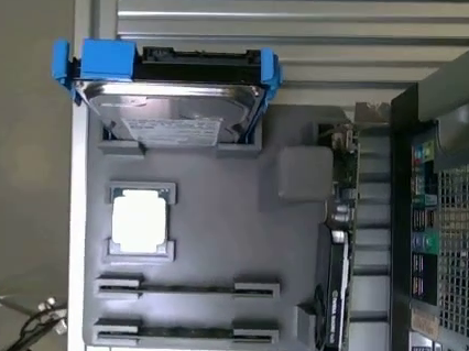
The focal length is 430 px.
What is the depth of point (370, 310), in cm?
36.7
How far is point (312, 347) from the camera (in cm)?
32.2
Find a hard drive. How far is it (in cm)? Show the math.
Location: (159, 96)
Edge pixels: (70, 90), (268, 101)
Size in pixels = √((268 - 70)² + (101 - 90)²) = 198 px
Real size ≈ 10.8 cm
Distance from the camera = focal length · real size / size in pixels = 430 · 10.8 / 198 = 23.5 cm
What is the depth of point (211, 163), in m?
0.362
